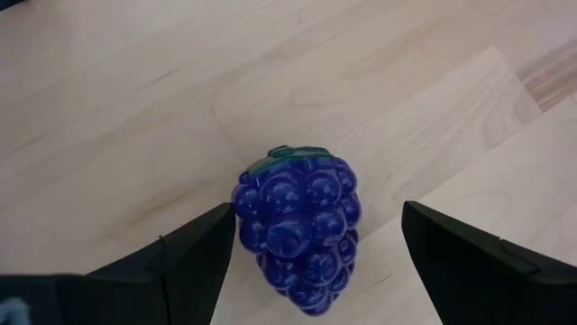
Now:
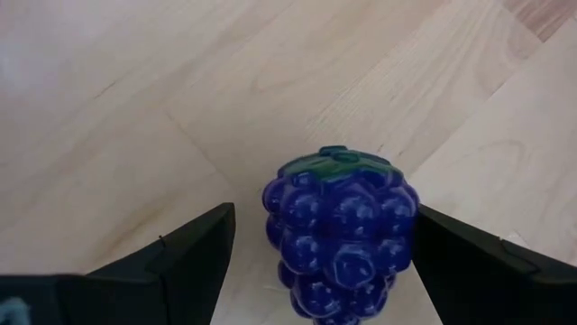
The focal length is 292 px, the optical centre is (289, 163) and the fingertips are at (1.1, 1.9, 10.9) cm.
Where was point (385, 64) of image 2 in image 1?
[407, 104]
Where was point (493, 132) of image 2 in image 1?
[488, 181]
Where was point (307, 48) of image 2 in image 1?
[343, 77]
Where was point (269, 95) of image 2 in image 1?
[302, 112]
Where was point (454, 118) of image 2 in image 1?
[458, 162]
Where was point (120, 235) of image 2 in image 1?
[141, 214]
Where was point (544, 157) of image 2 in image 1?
[528, 210]
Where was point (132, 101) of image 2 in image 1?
[182, 93]
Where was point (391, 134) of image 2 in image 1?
[402, 166]
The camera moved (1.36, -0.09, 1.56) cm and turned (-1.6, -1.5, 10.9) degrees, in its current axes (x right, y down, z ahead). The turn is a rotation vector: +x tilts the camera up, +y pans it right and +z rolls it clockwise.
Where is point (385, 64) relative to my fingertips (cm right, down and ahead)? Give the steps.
In image 1: (407, 104)
Lens distortion: small
With the camera's turn undone = (407, 104) rotated by (1.6, 1.5, -10.9) degrees = (402, 72)
Disparity in x = 402 - 385 = 17 px
Pixels from centre = 402 - 289 = 113 px
Depth = (focal length * move right - pixels from centre * move ahead) / disparity = (292 * 1.36 - 113 * 1.56) / 17 = (397.12 - 176.28) / 17 = 220.84 / 17 = 13.0 cm
Right of the camera = (x - centre x) * depth / focal length = (385 - 289) * 13.0 / 292 = 4.3 cm
Down from the camera = (y - centre y) * depth / focal length = (64 - 163) * 13.0 / 292 = -4.4 cm
From the fingertips = (right, down, depth) - fingertips = (4.3, -4.4, 13.0) - (1.1, 1.9, 10.9) = (3.2, -6.3, 2.1) cm
Between the fingers? no
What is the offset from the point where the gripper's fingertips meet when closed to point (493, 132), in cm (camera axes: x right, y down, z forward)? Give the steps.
In image 1: (488, 181)
Lens distortion: small
With the camera's turn undone = (488, 181) rotated by (1.6, 1.5, -10.9) degrees = (498, 134)
Disparity in x = 498 - 493 = 5 px, too small to triangulate
Depth by eye: about 12.8 cm
Right of the camera: about 9.1 cm
Down from the camera: about -1.4 cm
From the fingertips = (right, down, depth) - fingertips = (9.1, -1.4, 12.8) - (1.1, 1.9, 10.9) = (8.0, -3.3, 1.9) cm
Between the fingers? no
